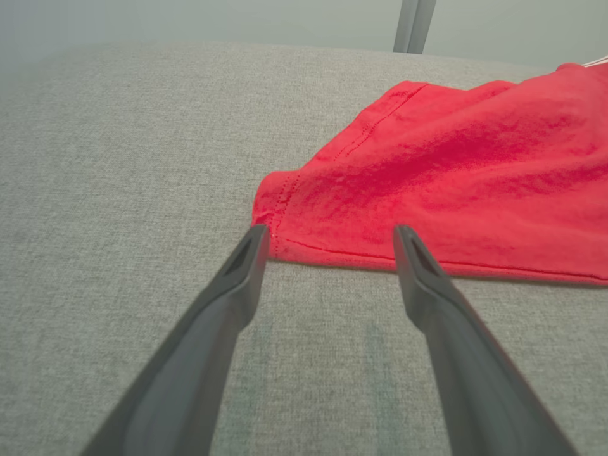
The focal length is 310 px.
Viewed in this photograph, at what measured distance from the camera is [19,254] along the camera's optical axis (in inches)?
6.28

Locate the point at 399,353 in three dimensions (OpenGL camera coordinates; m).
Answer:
(0.041, -0.054, -0.133)

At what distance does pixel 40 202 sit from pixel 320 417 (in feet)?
0.624

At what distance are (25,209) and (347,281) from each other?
0.185 metres

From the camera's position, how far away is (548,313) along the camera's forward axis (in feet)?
0.463

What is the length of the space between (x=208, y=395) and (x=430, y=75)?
0.337m

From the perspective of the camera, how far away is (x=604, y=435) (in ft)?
0.377

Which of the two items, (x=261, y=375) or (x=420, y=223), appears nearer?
(x=261, y=375)

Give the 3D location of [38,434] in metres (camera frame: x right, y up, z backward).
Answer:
(-0.100, -0.078, -0.117)

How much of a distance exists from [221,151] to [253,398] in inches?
5.91

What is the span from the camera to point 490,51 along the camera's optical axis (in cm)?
65.0

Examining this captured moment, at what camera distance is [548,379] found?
12.6 cm

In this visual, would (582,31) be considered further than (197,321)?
Yes

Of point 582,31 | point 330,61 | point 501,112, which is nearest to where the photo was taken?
point 501,112

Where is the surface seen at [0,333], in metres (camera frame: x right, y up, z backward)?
(-0.133, -0.046, -0.137)

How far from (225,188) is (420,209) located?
0.114 m

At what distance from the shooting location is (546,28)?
60.3 cm

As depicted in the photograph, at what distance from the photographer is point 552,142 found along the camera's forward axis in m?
0.200

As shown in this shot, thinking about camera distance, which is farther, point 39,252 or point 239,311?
point 39,252

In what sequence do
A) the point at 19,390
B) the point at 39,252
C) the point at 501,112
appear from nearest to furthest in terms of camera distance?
the point at 19,390, the point at 39,252, the point at 501,112

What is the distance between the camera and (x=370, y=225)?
0.165 metres

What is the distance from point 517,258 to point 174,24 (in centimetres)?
75.6

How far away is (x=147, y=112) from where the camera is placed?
241mm
